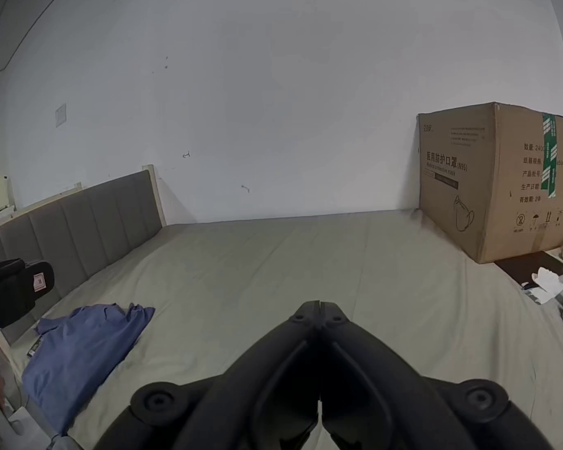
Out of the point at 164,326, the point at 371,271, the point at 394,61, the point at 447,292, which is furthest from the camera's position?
the point at 394,61

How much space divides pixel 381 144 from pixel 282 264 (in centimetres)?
76.3

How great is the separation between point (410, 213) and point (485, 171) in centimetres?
56.4

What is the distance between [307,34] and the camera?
2.882ft

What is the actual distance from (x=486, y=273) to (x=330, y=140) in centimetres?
88.7

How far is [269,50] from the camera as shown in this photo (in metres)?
0.944

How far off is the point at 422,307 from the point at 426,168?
763 mm

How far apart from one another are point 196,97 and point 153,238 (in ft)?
2.596

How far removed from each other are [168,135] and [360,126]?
3.506 ft

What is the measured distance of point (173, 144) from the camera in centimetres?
121.6

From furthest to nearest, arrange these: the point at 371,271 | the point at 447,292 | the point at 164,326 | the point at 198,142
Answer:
the point at 198,142
the point at 371,271
the point at 164,326
the point at 447,292

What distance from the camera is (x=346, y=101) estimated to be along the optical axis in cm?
98.0

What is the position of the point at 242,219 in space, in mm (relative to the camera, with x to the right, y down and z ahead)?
(-220, -28, 1307)

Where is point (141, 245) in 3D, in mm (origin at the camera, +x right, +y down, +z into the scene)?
(-758, 119, 1123)

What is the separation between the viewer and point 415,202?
3.600 ft

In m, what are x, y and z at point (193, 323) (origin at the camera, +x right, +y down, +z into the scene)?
(-0.227, 0.247, 0.538)

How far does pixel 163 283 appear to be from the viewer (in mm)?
729

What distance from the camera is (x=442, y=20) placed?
67.0cm

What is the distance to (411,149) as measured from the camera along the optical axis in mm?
1003

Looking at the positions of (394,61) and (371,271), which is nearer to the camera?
(371,271)

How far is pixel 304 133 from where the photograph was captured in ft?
3.542

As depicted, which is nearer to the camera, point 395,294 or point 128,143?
point 395,294

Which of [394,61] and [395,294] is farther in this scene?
[394,61]
